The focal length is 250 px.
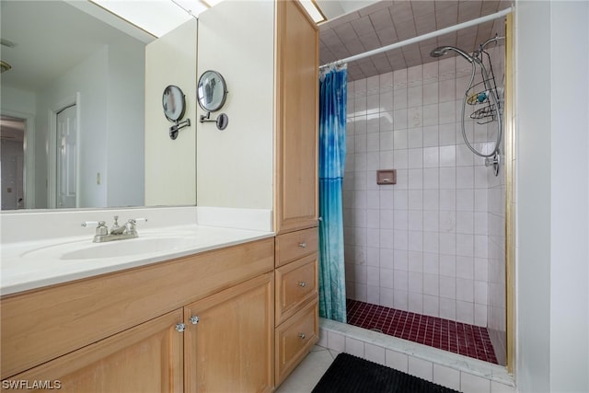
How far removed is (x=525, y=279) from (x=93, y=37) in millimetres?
2211

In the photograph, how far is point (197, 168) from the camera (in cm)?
153

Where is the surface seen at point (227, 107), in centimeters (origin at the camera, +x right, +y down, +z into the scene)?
(-37, -49, 139)

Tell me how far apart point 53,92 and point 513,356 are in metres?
2.39

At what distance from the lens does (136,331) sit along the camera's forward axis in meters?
0.67

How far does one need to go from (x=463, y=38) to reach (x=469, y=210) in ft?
4.20

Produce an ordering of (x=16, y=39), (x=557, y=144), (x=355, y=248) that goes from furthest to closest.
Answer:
(x=355, y=248) → (x=16, y=39) → (x=557, y=144)

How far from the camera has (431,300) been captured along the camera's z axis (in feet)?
7.05

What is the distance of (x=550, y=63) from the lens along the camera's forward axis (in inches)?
30.9

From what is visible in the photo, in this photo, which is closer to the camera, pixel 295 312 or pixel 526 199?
pixel 526 199

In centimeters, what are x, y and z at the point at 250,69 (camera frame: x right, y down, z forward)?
(-22, -65, 130)

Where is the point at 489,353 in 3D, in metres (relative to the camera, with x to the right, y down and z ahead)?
(1.22, 0.99, 1.59)

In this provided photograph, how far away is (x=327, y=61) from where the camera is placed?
2.18m

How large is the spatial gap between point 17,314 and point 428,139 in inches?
97.3

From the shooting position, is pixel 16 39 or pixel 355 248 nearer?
pixel 16 39

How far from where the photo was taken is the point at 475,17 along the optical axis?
164cm

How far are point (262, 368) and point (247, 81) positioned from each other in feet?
4.53

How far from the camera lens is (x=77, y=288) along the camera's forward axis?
1.88 ft

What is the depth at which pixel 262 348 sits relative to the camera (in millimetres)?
1124

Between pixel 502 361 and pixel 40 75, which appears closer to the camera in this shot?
pixel 40 75

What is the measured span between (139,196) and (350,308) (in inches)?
75.3

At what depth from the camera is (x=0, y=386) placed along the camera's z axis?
468 mm

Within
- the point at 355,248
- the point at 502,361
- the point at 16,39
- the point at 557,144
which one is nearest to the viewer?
the point at 557,144
